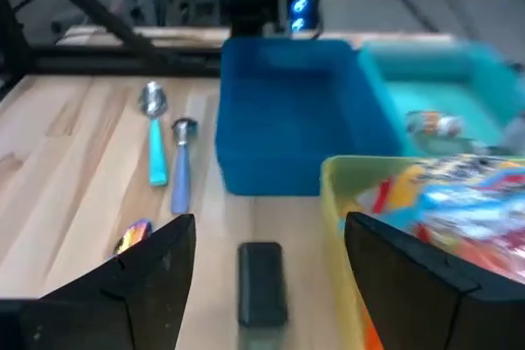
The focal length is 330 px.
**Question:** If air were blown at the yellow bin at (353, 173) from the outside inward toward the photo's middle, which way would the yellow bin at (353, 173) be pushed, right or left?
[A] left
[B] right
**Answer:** [A] left

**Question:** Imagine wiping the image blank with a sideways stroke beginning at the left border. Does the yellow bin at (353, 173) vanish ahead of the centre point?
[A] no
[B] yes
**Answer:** [A] no

